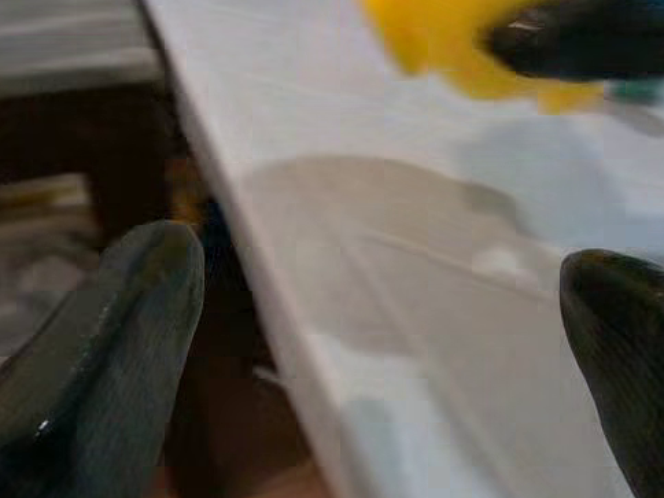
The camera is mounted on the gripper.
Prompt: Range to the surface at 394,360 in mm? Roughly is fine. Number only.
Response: 182

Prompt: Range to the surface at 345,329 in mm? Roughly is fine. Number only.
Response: 192

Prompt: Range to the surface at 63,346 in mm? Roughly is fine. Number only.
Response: 64

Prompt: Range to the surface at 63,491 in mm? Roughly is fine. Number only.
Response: 60

